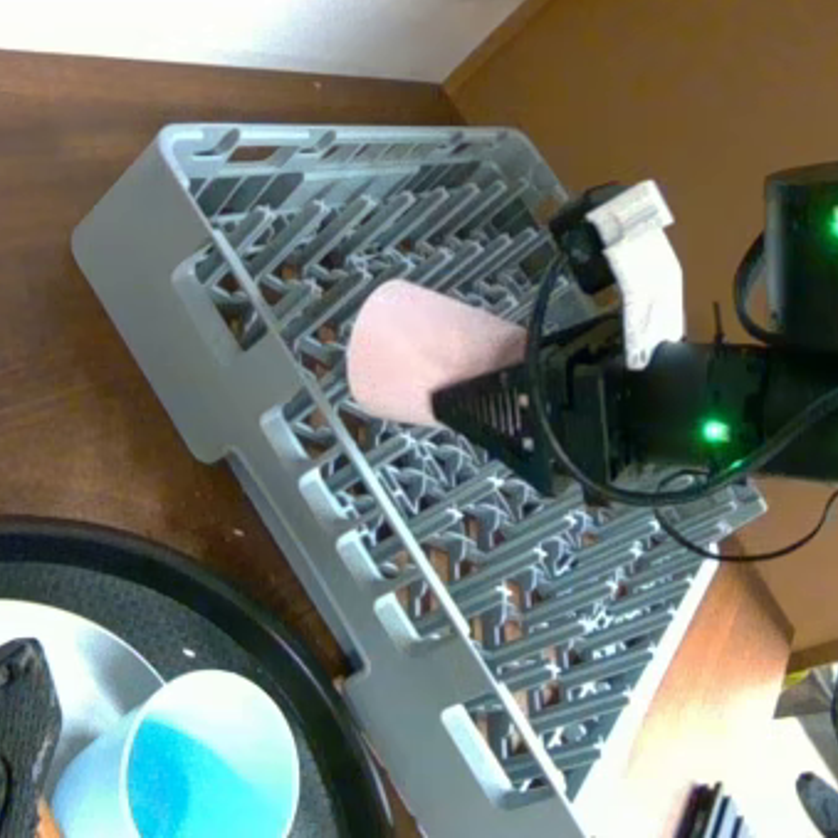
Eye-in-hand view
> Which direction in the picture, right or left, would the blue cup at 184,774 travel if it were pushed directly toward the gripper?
right
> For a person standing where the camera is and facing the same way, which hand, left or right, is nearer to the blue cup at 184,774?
left
